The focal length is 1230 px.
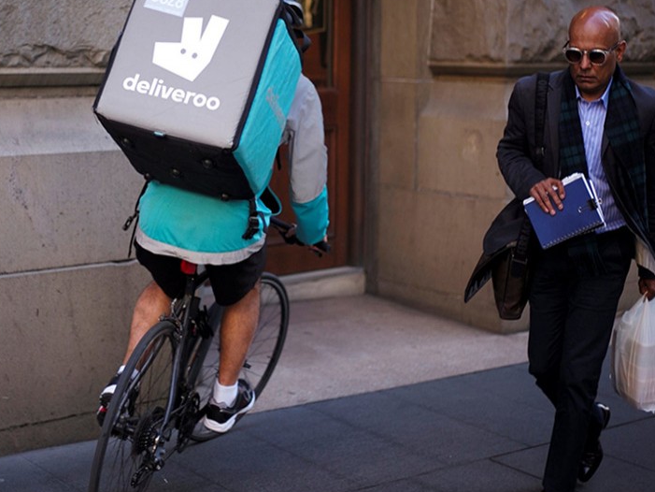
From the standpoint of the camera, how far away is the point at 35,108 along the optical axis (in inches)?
206

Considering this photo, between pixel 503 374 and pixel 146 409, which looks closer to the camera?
pixel 146 409

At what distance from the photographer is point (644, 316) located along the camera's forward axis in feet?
15.1

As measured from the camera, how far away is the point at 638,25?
7.92 meters

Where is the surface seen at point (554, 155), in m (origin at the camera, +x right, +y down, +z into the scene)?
(0.82, -0.33, 4.47)

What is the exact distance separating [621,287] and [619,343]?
245 mm

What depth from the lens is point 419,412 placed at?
5902mm

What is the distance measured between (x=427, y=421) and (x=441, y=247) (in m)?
2.18

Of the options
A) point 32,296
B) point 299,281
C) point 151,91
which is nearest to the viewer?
point 151,91

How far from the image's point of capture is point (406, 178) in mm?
7981

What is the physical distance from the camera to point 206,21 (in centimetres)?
409

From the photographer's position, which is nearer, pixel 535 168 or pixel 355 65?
pixel 535 168

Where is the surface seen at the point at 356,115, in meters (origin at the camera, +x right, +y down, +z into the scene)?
(0.19, -0.86, 8.16)

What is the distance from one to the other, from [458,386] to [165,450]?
195cm

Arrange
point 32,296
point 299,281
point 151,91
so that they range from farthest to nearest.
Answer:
point 299,281
point 32,296
point 151,91

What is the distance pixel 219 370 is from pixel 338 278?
11.3ft

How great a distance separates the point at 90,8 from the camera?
5244mm

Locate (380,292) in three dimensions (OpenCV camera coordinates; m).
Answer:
(0.36, 0.31, 8.28)

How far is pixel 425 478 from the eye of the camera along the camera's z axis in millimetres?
5027

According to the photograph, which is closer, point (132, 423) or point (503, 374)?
point (132, 423)

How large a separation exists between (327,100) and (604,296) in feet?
12.6

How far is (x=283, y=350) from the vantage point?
700 centimetres

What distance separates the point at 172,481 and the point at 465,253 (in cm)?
321
